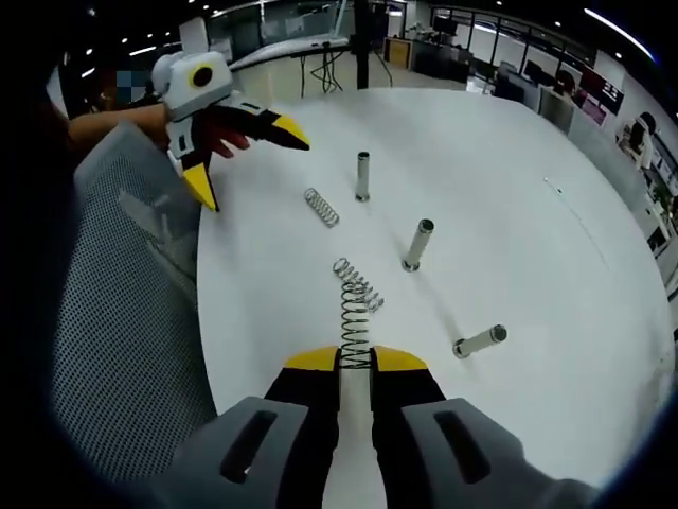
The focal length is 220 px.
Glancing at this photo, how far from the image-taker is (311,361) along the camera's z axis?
0.094 metres

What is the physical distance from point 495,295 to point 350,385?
0.154m

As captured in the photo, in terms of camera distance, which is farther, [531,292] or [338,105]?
[338,105]

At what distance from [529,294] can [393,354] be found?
0.609ft

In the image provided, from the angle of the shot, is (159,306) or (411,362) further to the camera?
(159,306)

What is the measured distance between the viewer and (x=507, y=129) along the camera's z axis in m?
0.404

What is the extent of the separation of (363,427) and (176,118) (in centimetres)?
32.1

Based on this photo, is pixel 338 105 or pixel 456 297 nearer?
pixel 456 297

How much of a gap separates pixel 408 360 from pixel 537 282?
0.679 feet

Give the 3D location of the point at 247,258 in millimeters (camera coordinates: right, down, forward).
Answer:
(-101, 7, 211)

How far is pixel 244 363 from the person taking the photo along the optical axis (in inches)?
6.08

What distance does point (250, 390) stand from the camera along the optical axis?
14.1 cm

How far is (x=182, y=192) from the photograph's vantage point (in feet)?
0.823

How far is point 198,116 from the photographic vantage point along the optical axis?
0.166 metres

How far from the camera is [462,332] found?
16.2 centimetres

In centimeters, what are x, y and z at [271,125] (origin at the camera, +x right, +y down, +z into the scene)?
(-7.8, -12.9, 19.5)

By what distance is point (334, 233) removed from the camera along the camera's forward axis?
223 millimetres
